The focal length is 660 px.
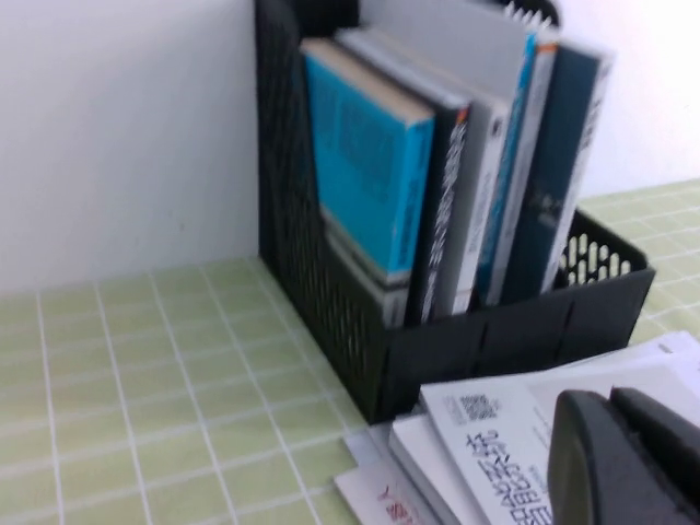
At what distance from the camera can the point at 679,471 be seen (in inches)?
3.52

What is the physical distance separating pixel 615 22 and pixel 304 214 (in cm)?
43.9

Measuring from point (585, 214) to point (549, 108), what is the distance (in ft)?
0.523

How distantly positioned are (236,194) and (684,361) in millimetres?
409

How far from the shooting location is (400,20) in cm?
48.6

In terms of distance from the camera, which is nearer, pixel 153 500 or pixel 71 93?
pixel 153 500

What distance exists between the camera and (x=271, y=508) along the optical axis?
40.9 centimetres

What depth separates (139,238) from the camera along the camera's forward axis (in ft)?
1.951

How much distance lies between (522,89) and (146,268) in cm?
36.7

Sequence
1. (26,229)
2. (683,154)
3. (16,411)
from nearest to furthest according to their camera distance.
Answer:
(16,411) → (26,229) → (683,154)

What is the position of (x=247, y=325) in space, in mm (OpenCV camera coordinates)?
(-88, 48, 561)

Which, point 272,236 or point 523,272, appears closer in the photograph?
point 523,272

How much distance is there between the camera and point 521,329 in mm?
490

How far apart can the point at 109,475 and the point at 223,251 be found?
0.268m

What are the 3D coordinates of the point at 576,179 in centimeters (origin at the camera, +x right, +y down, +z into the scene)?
(15.4, -6.1, 45.9)

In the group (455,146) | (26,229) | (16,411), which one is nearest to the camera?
(455,146)

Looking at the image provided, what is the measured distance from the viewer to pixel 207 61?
1.787ft

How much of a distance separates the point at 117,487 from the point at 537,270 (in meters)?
0.325

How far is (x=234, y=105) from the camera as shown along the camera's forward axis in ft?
1.882

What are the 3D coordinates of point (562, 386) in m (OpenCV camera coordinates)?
(0.156, 0.088, 0.495)

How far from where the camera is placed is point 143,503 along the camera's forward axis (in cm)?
40.2

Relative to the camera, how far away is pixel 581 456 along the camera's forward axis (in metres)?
0.096
